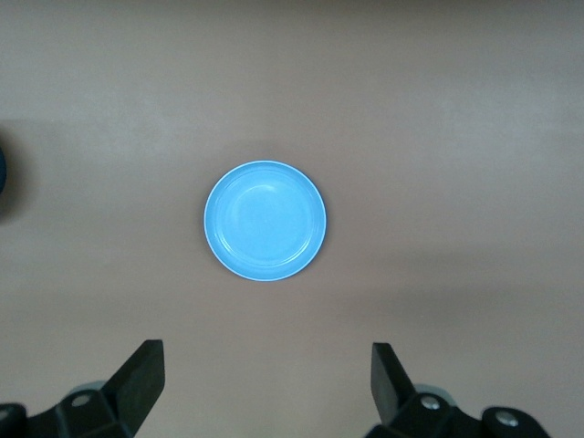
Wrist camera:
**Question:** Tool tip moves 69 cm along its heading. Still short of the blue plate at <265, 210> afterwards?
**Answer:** No.

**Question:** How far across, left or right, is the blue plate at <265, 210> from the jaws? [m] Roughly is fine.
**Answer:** left: 0.03

